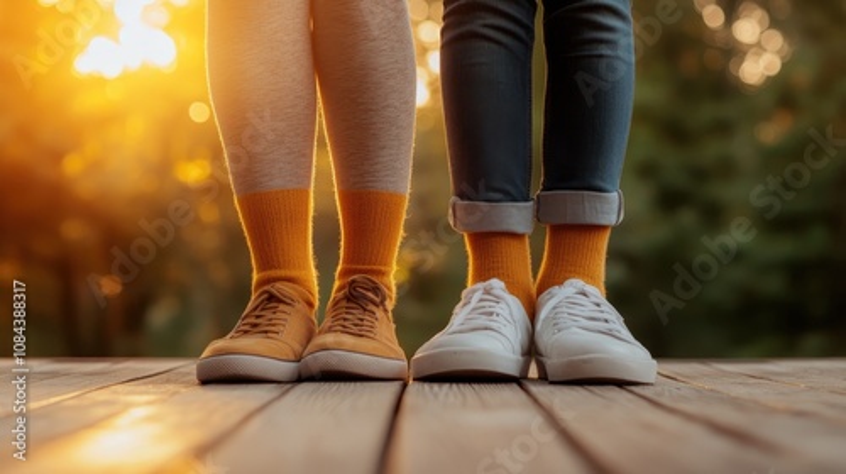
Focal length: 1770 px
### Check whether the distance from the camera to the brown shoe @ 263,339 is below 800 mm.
no

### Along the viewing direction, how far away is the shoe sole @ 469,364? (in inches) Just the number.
66.5

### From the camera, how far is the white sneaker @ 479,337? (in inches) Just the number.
67.3

